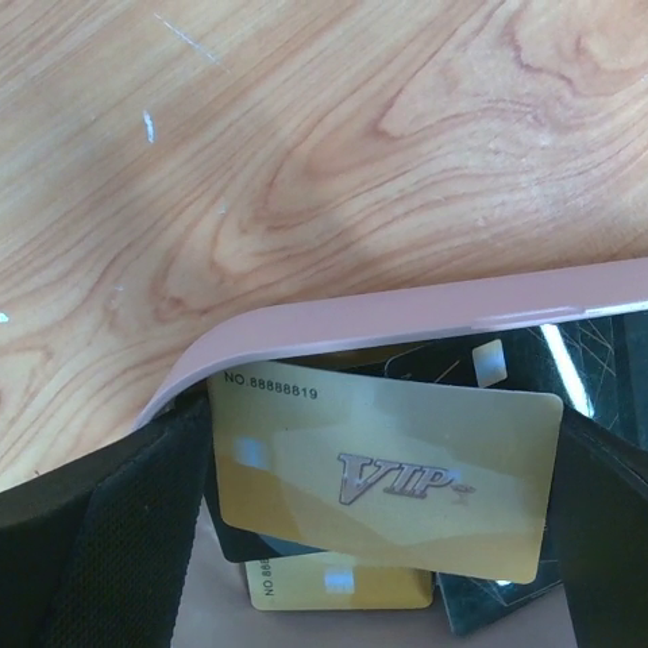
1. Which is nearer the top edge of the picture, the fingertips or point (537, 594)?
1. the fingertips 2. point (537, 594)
1.
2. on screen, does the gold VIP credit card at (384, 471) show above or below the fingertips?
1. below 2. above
1.
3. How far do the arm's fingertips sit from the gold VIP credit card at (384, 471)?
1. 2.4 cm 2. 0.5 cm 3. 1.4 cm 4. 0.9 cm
1.
